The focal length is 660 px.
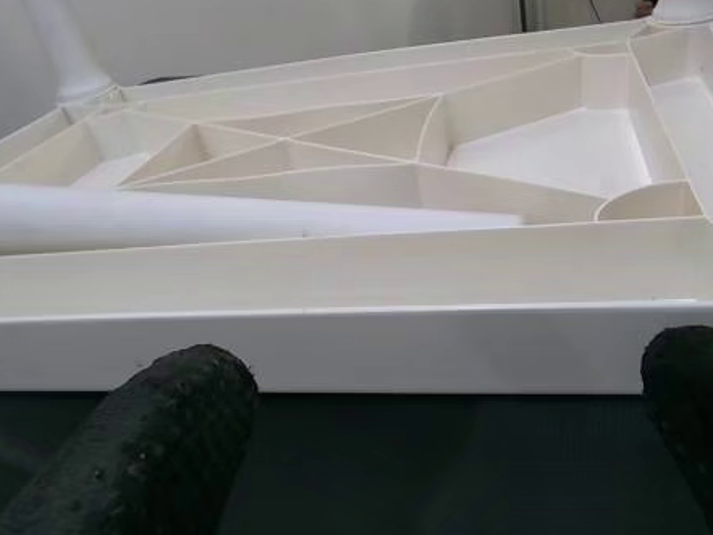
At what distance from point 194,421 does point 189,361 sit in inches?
0.45

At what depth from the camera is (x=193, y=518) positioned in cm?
7.5

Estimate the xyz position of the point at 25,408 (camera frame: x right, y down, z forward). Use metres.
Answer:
(-0.108, 0.046, 0.221)

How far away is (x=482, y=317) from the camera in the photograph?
0.534ft

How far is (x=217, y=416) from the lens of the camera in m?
0.086

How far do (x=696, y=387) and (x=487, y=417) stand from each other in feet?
0.299

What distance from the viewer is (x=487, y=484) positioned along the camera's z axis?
157 mm

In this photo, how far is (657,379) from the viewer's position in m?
0.093

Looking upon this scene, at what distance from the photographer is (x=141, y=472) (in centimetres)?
6.7

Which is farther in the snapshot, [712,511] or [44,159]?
[44,159]

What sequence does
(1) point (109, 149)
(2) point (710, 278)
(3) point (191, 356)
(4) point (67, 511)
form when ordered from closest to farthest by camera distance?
(4) point (67, 511) → (3) point (191, 356) → (2) point (710, 278) → (1) point (109, 149)

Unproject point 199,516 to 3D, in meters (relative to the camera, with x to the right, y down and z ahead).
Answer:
(-0.018, 0.029, 0.076)

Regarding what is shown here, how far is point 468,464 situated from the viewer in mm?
161

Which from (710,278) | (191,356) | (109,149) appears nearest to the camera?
(191,356)

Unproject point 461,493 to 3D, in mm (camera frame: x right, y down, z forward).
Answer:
(26, 55, 157)

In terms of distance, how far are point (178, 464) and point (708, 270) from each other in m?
0.127

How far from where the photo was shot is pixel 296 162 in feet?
0.945

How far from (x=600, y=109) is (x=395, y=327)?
0.209m

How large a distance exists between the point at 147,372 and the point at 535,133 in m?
0.265

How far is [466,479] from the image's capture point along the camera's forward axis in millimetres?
159

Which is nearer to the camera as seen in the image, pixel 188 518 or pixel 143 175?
pixel 188 518

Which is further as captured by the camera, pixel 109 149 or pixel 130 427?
pixel 109 149

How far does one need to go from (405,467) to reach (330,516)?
0.072 ft
